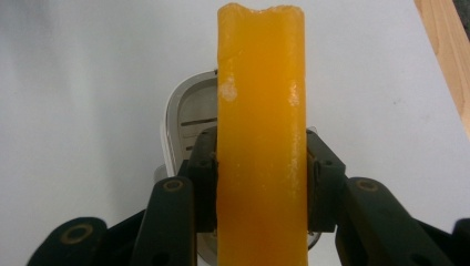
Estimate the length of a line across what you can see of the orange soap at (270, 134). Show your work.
Real size ≈ 2.9 cm
Opposite edges: (217, 134), (305, 134)
Size in the image = 305 - 217 = 88 px
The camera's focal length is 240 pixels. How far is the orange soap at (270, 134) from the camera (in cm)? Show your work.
Distance from the camera = focal length · real size / size in the image = 240 · 2.9 / 88 = 7.9 cm
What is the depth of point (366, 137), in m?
0.206
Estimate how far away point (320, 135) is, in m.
0.204
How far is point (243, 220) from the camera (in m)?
0.079
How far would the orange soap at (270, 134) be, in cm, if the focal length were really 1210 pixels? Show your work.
Distance from the camera = focal length · real size / size in the image = 1210 · 2.9 / 88 = 39.9 cm
